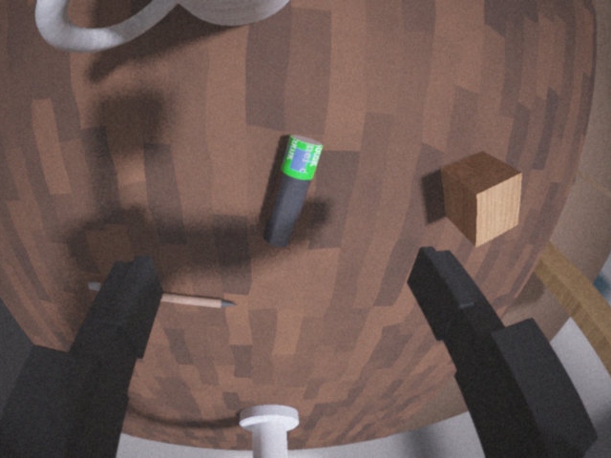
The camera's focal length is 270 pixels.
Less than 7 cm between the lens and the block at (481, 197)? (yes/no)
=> no
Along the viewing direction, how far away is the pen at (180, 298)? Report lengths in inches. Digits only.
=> 7.7
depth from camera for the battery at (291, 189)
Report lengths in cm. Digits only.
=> 14.6
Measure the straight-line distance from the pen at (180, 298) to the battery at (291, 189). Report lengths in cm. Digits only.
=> 12.7
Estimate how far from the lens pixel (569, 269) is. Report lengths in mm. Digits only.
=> 1164
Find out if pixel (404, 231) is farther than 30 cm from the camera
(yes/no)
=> no
